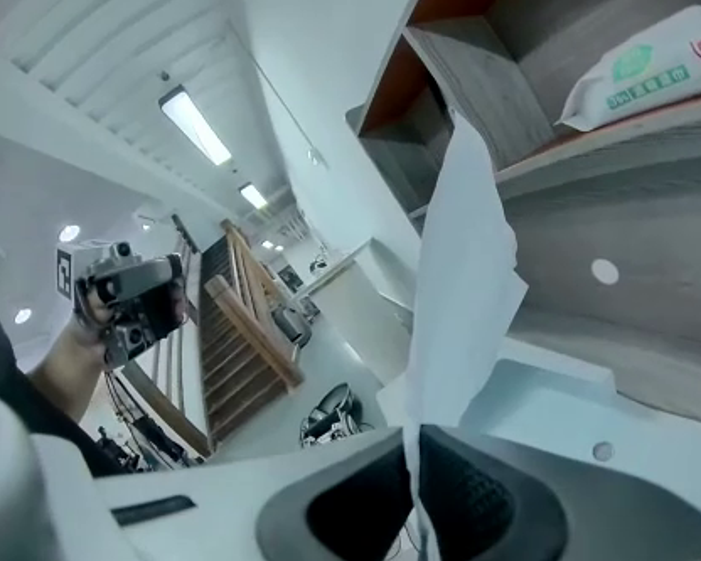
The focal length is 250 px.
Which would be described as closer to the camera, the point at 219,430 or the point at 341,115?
the point at 341,115

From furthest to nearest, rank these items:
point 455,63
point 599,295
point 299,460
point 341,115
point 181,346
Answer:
1. point 181,346
2. point 341,115
3. point 599,295
4. point 455,63
5. point 299,460

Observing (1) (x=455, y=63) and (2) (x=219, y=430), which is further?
(2) (x=219, y=430)

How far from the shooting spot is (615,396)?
8.10 inches

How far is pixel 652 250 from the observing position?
0.186 meters

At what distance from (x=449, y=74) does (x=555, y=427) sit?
0.481m

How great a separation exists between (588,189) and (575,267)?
158 mm

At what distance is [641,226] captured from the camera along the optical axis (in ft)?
0.626

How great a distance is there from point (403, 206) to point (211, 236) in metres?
5.713

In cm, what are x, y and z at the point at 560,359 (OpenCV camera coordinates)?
(30.1, 11.7, 27.9)

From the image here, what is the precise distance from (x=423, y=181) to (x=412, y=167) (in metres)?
0.041

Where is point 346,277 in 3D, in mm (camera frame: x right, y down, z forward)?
(-20, -15, 1138)

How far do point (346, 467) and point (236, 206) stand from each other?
15.664ft

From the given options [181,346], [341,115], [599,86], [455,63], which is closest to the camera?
[599,86]

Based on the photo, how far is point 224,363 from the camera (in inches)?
118.50

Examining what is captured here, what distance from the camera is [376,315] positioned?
118.9 cm

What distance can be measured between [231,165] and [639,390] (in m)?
3.911

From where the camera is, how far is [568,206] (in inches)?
11.49

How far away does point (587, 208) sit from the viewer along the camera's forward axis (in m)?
0.262

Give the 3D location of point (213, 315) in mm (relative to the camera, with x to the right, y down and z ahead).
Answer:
(-2119, 511, 3841)

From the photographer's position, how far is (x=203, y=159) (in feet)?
8.704

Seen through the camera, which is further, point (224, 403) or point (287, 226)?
point (287, 226)

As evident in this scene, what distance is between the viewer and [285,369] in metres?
2.396
